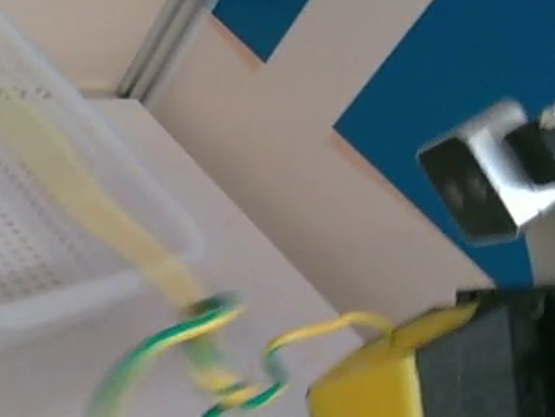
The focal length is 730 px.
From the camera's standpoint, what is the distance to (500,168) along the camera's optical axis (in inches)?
9.97

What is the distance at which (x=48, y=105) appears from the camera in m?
0.574

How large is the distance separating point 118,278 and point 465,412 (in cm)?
25.9

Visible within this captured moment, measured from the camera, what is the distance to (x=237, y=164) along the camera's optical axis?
0.886 m

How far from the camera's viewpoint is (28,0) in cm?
70.2

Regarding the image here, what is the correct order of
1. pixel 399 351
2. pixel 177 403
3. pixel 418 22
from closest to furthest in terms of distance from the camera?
1. pixel 399 351
2. pixel 177 403
3. pixel 418 22

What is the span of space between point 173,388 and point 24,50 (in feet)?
0.986

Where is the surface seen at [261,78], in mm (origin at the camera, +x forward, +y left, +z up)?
(861, 21, 148)

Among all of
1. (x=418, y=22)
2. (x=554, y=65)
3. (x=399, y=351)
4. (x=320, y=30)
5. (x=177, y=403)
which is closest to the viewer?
(x=399, y=351)

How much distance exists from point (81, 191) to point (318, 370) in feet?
0.929

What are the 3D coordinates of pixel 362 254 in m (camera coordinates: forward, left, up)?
(0.820, -0.092, -0.052)

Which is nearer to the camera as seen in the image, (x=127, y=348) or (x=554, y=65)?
(x=127, y=348)

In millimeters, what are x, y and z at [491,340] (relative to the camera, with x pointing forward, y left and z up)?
(233, -66, -42)

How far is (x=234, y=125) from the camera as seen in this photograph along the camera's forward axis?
0.884 metres

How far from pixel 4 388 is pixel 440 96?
517mm

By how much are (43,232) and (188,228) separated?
0.131 metres

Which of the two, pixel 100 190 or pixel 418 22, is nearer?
pixel 100 190

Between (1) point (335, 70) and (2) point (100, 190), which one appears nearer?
(2) point (100, 190)

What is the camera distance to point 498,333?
0.234 m

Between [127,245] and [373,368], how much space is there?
0.339 metres

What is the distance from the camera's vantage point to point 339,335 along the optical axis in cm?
75.7

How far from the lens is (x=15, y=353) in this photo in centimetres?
47.1

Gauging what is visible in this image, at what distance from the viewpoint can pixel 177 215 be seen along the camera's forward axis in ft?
1.734
